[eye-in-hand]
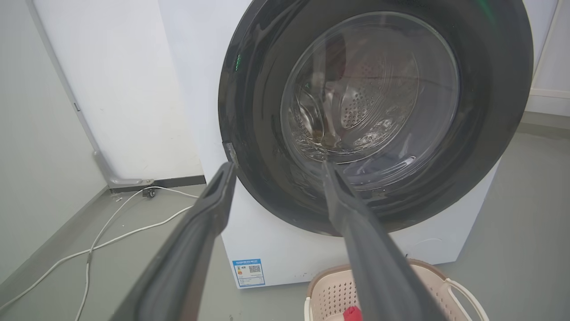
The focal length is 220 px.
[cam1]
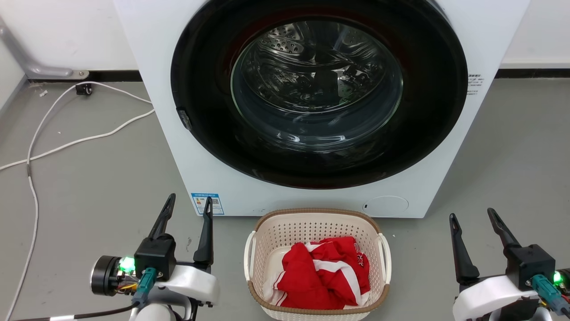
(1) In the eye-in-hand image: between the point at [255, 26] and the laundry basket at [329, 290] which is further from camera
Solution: laundry basket at [329, 290]
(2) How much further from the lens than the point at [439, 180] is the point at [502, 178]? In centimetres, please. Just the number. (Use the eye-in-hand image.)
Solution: 49.8
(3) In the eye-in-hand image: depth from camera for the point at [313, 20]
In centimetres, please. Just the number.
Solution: 30.0
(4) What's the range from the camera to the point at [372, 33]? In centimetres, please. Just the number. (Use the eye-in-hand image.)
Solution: 33.2
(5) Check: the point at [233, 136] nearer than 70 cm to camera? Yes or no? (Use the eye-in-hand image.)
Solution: yes
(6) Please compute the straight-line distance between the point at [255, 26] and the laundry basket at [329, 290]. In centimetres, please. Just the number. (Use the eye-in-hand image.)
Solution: 54.9
